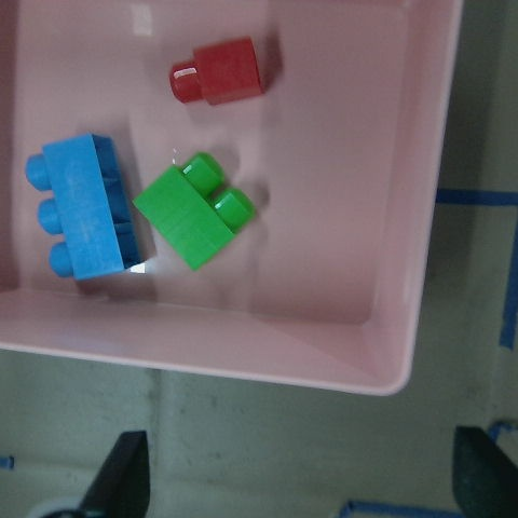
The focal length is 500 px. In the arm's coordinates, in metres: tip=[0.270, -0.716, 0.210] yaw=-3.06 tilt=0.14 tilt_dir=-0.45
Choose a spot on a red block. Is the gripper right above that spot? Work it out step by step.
Red block: pixel (221, 75)
Spot straight below the gripper: (311, 336)
Error right in the picture ≈ -0.052 m
Error up in the picture ≈ 0.169 m
Picture right, in the arm's axes = (cos(yaw), sin(yaw)) = (cos(-3.06), sin(-3.06)) = (-0.997, -0.082)
Picture up, in the arm's axes = (-sin(yaw), cos(yaw)) = (0.082, -0.997)
Move = error right × picture right + error up × picture up = -0.052 × (-0.997, -0.082) + 0.169 × (0.082, -0.997) = (0.066, -0.164) m
Goal = tip + move = (0.270, -0.716) + (0.066, -0.164) = (0.336, -0.880) m
Distance to move = √(0.066² + (-0.164)²) = 0.177 m
Lined up (within 0.02 m)? 0.177 ≥ 0.02, so no
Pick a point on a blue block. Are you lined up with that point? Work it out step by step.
Blue block: pixel (87, 210)
Spot straight below the gripper: (311, 336)
Error right in the picture ≈ -0.148 m
Error up in the picture ≈ 0.086 m
Picture right, in the arm's axes = (cos(yaw), sin(yaw)) = (cos(-3.06), sin(-3.06)) = (-0.997, -0.082)
Picture up, in the arm's axes = (-sin(yaw), cos(yaw)) = (0.082, -0.997)
Move = error right × picture right + error up × picture up = -0.148 × (-0.997, -0.082) + 0.086 × (0.082, -0.997) = (0.155, -0.074) m
Goal = tip + move = (0.270, -0.716) + (0.155, -0.074) = (0.425, -0.790) m
Distance to move = √(0.155² + (-0.074)²) = 0.172 m
Lined up (within 0.02 m)? 0.172 ≥ 0.02, so no
